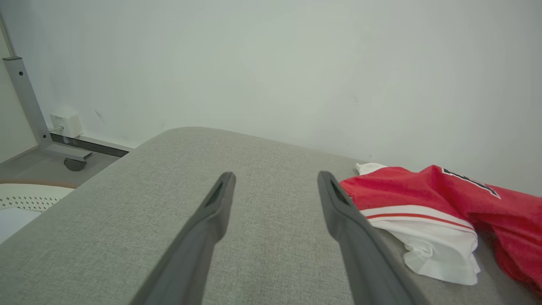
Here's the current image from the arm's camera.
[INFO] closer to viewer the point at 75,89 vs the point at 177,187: The point at 177,187
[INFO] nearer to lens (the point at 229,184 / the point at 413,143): The point at 229,184
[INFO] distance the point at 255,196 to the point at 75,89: 86.5 cm
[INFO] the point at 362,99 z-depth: 61.7 cm
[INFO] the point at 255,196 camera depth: 26.4 cm
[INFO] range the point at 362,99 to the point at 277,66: 26.8 cm
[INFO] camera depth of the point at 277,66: 60.5 cm
